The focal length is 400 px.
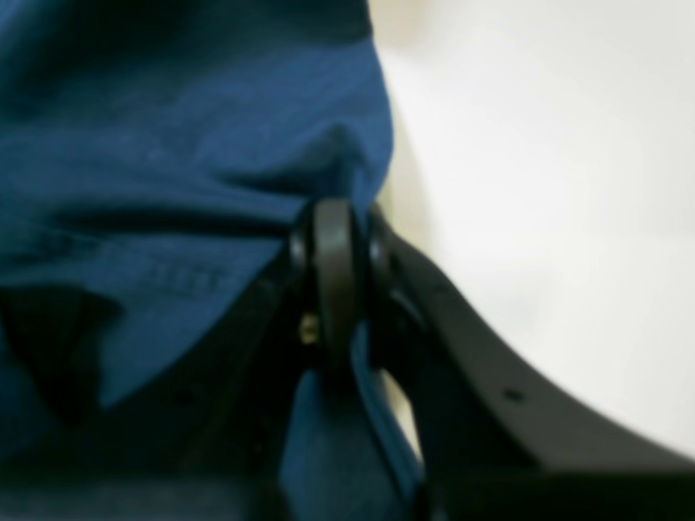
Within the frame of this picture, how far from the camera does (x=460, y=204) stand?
11.1cm

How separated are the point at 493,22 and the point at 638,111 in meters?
0.048

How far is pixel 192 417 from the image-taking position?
0.173 ft

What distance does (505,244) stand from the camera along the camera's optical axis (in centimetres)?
11.0

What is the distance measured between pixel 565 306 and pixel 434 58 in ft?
0.260

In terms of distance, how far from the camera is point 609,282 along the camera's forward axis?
0.108 metres

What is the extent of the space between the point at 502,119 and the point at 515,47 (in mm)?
21

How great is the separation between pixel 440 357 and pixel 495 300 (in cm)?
4.8

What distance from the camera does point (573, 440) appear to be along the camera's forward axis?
0.049 metres

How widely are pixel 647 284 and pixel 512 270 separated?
3.7 cm

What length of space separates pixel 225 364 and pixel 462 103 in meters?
0.094

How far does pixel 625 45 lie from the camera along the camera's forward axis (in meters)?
0.111

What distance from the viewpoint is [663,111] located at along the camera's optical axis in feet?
0.361

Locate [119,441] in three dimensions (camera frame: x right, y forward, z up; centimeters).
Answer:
(-2.8, 4.9, -2.2)

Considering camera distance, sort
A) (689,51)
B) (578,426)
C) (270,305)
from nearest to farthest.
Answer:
(578,426) → (270,305) → (689,51)

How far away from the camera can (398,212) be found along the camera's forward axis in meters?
0.111

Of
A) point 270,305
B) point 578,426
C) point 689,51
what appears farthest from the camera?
point 689,51

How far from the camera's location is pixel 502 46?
0.113m

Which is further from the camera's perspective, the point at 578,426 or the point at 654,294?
the point at 654,294

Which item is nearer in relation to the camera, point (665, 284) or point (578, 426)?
point (578, 426)

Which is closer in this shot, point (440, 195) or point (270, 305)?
point (270, 305)

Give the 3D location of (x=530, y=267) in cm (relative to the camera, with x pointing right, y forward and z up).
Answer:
(5.1, 10.9, -0.2)

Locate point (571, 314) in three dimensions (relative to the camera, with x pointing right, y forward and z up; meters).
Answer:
(0.062, 0.108, -0.015)
